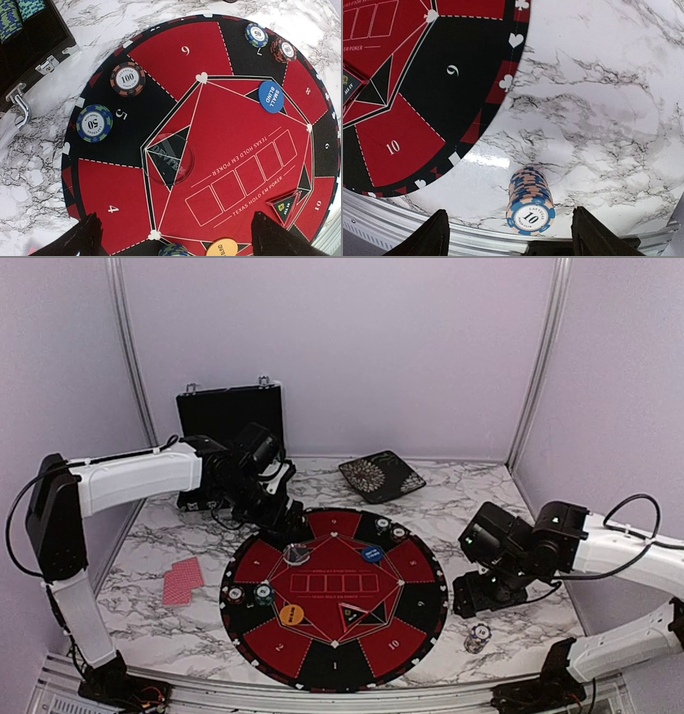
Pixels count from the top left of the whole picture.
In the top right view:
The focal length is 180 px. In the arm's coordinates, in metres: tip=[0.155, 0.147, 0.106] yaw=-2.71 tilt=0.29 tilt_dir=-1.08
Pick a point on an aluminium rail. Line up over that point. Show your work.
Aluminium rail: at (396, 224)
Going straight down, the gripper lands at: (511, 161)
Error right in the picture ≈ -0.171 m
Error up in the picture ≈ -0.109 m
Picture right, in the arm's axes = (cos(yaw), sin(yaw)) = (cos(-2.71), sin(-2.71)) = (-0.908, -0.418)
Picture up, in the arm's axes = (-sin(yaw), cos(yaw)) = (0.418, -0.908)
Move = error right · picture right + error up · picture up = -0.171 · (-0.908, -0.418) + (-0.109) · (0.418, -0.908) = (0.110, 0.170) m
Target = tip + move = (0.155, 0.147) + (0.110, 0.170) = (0.265, 0.317) m
Distance to move = √(0.110² + 0.170²) = 0.202 m
Lined up to begin with (within 0.02 m)? 0.202 ≥ 0.02, so no
